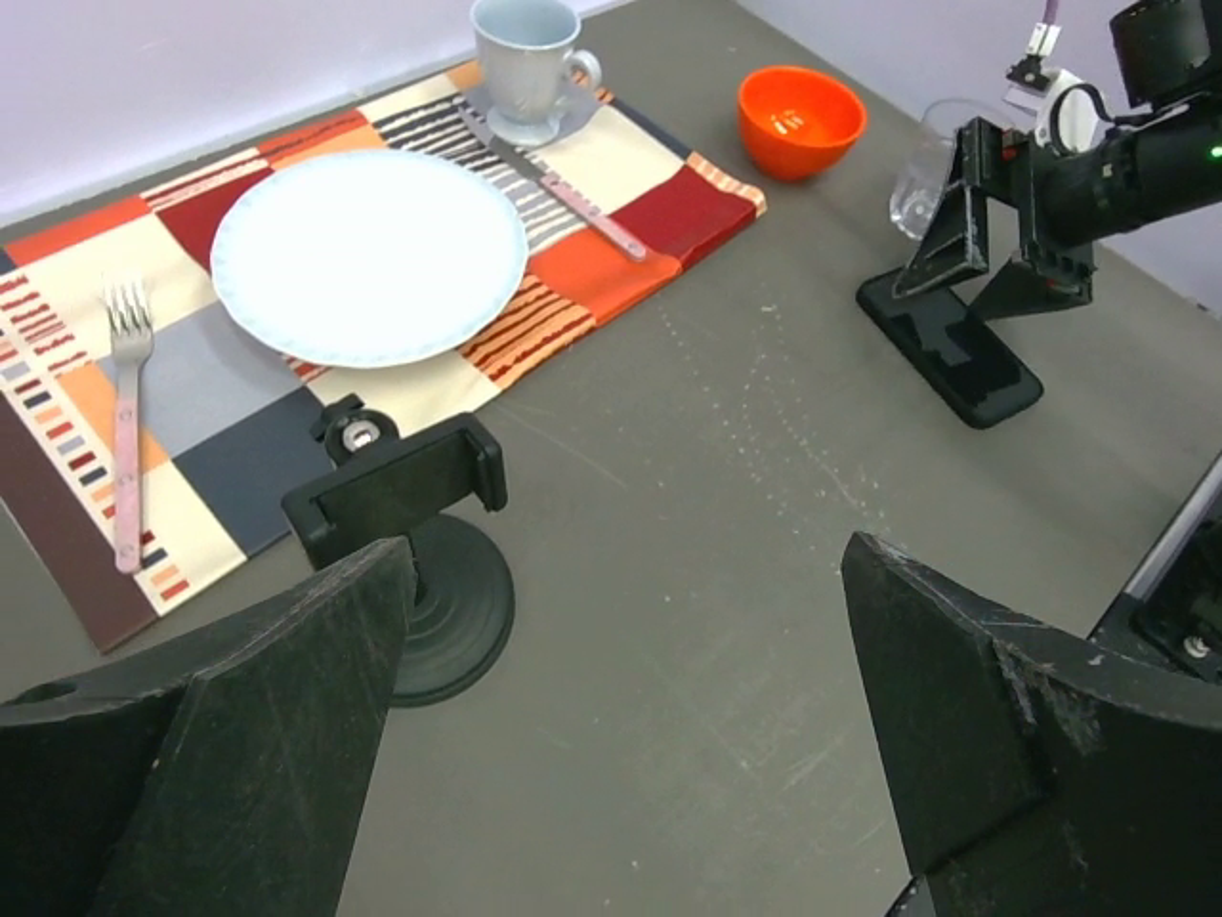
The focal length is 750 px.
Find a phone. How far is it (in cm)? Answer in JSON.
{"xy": [951, 348], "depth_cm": 56.6}
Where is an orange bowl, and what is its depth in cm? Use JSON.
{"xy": [804, 119], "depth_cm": 67.0}
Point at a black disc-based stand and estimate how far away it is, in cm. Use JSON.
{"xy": [388, 488], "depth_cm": 25.5}
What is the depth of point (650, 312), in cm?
56.2
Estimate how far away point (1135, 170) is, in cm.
43.3
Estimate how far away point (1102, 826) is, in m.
0.068
